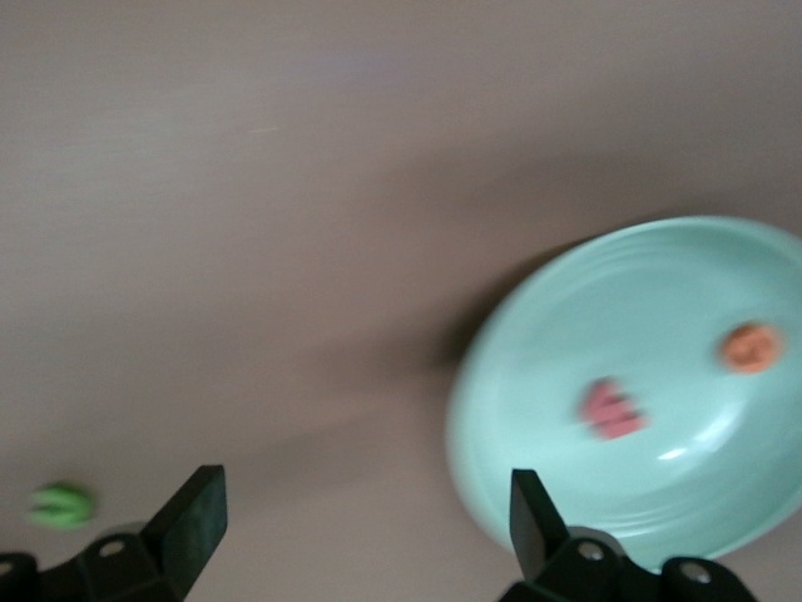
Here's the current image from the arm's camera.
Report the horizontal and vertical correction that brings the gripper in line with the green plate located at [526, 378].
right: 74 millimeters, up: 12 millimeters
What's the depth of the green plate located at [526, 378] in this frame?
247 millimeters
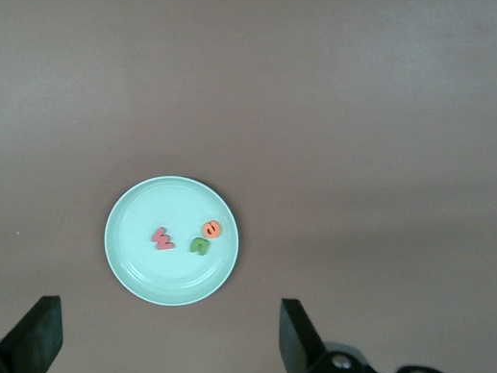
What's the depth of the green plate located at [147, 275] in this frame?
575 millimeters
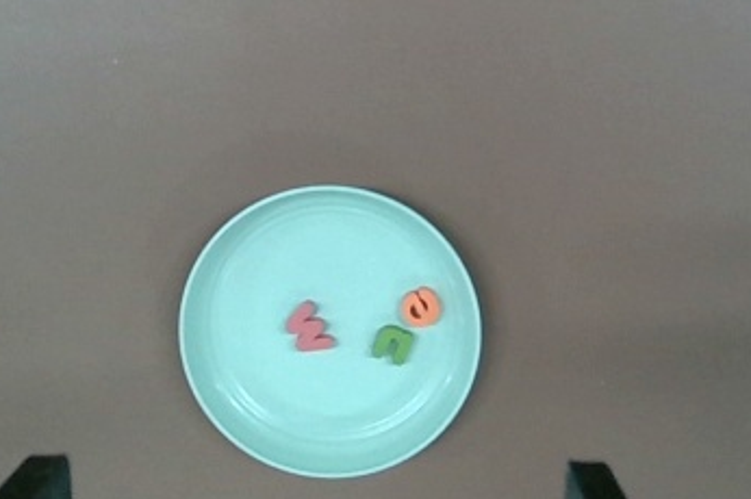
What's the depth of the green plate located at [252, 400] in this frame?
575 millimeters
